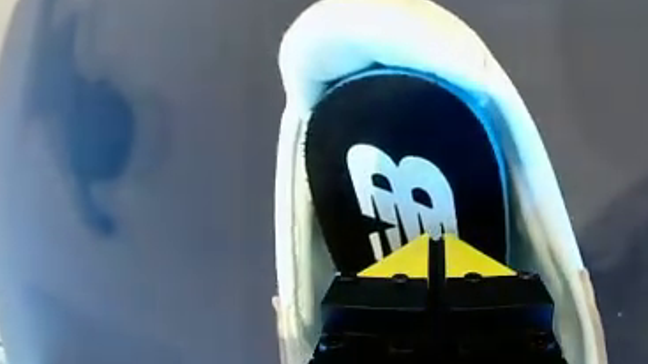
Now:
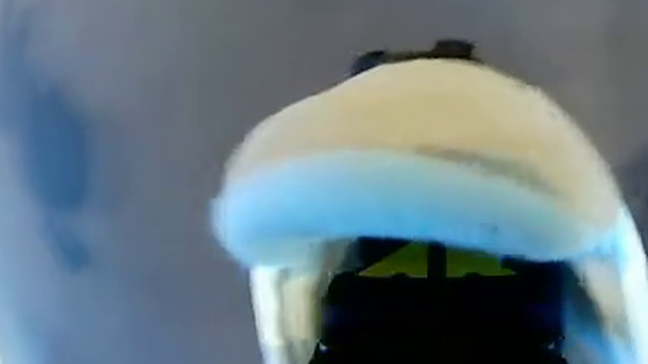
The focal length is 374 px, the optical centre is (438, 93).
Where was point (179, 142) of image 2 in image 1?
[206, 121]
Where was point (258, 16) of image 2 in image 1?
[276, 23]
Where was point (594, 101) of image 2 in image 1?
[536, 82]
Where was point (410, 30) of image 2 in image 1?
hidden
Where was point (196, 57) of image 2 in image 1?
[225, 54]
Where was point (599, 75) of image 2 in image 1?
[541, 62]
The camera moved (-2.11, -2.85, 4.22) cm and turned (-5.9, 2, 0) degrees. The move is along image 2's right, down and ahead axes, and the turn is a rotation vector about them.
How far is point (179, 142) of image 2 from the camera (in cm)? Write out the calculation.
In image 1: (206, 121)
Lens distortion: too large to triangulate
Estimated depth ≈ 15.9 cm
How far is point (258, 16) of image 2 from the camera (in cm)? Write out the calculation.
In image 1: (276, 23)
Lens distortion: too large to triangulate
Estimated depth ≈ 16.8 cm
